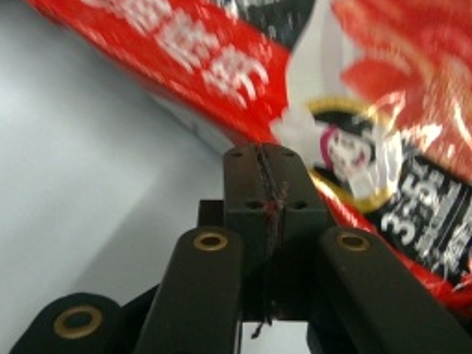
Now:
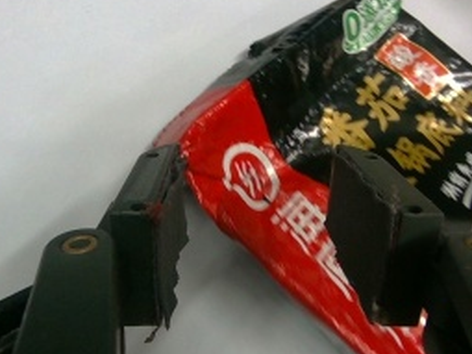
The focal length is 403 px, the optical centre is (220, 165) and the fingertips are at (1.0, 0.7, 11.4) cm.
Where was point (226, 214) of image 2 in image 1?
[48, 0]
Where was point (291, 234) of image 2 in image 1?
[128, 20]
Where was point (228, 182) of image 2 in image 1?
out of view
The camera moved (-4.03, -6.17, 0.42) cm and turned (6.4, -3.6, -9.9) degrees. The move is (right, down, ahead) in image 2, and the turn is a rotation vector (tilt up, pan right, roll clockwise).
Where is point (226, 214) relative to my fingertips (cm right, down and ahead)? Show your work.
Match in image 1: (48, 0)
Lens distortion: small
Without the rotation = (48, 0) rotated by (-6.4, 3.6, 9.9) degrees = (108, 30)
Disparity in y = 30 - 214 = -184 px
Pixels from centre = 30 - 165 = -135 px
Depth = (focal length · move down - pixels from centre · move ahead) / disparity = (403 · (-6.17) - (-135) · 0.42) / (-184) = (-2486.51 - (-56.7)) / (-184) = -2429.81 / (-184) = 13.2 cm
Right of the camera = (x - centre x) · depth / focal length = (226 - 220) · 13.2 / 403 = 0.2 cm
Down from the camera = (y - centre y) · depth / focal length = (214 - 165) · 13.2 / 403 = 1.6 cm
From the fingertips = (right, down, depth) - fingertips = (0.2, 1.6, 13.2) - (1.0, 0.7, 11.4) = (-0.8, 0.9, 1.8) cm
Between the fingers? no
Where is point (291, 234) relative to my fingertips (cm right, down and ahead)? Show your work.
Match in image 1: (128, 20)
Lens distortion: small
Without the rotation = (128, 20) rotated by (-6.4, 3.6, 9.9) degrees = (178, 59)
Disparity in y = 59 - 234 = -175 px
Pixels from centre = 59 - 165 = -106 px
Depth = (focal length · move down - pixels from centre · move ahead) / disparity = (403 · (-6.17) - (-106) · 0.42) / (-175) = (-2486.51 - (-44.52)) / (-175) = -2441.99 / (-175) = 14.0 cm
Right of the camera = (x - centre x) · depth / focal length = (291 - 220) · 14.0 / 403 = 2.5 cm
Down from the camera = (y - centre y) · depth / focal length = (234 - 165) · 14.0 / 403 = 2.4 cm
From the fingertips = (right, down, depth) - fingertips = (2.5, 2.4, 14.0) - (1.0, 0.7, 11.4) = (1.5, 1.7, 2.6) cm
Between the fingers? no
